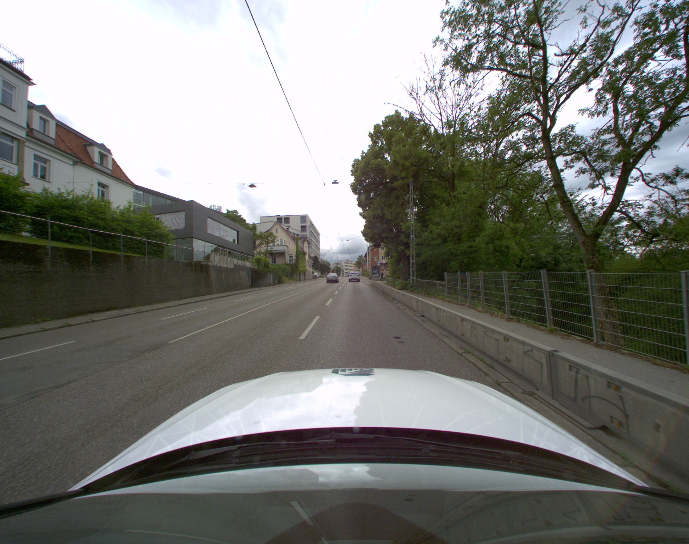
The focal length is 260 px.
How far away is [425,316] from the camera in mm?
8172

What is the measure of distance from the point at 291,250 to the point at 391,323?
53.8 metres

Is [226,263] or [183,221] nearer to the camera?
[226,263]

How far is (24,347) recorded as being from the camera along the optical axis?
20.7ft

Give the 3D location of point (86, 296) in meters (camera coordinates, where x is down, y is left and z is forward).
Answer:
(1.12, 11.67, 11.45)

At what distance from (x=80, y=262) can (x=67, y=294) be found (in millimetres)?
1570

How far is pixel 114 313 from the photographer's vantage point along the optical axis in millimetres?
11736

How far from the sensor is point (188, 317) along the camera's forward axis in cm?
980

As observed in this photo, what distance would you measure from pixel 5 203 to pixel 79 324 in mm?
6496

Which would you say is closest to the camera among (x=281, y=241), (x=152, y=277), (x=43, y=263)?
(x=43, y=263)

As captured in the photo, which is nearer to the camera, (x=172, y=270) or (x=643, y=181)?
(x=643, y=181)

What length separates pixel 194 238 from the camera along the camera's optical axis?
30.2 metres

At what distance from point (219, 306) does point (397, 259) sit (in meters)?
20.8

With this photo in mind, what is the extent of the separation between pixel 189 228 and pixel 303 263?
3184 centimetres

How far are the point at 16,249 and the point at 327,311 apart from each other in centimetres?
1141

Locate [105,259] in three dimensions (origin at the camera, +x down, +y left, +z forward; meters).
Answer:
(-0.52, 11.93, 12.63)

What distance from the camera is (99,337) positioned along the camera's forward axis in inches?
278

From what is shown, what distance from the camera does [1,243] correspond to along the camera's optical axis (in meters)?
8.98

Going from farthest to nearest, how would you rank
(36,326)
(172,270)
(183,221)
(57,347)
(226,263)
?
(183,221)
(226,263)
(172,270)
(36,326)
(57,347)

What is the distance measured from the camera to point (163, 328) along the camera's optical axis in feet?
25.5

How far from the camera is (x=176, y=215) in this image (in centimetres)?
3022

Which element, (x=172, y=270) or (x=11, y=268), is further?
(x=172, y=270)

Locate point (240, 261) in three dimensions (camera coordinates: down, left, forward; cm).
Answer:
(-100, 1277, 3013)
